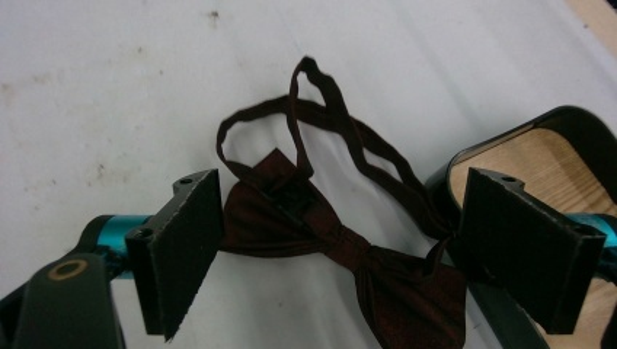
(1) What 3D move in camera directions (left/right, up/down, forward/back) takes the dark red cloth located at column 284, row 223 to the position of the knot located at column 349, row 246?
Solution: Right: 0.029 m / down: 0.010 m / back: 0.001 m.
(2) Does the knot have a width above 0.03 m? Answer yes or no.
Solution: No.
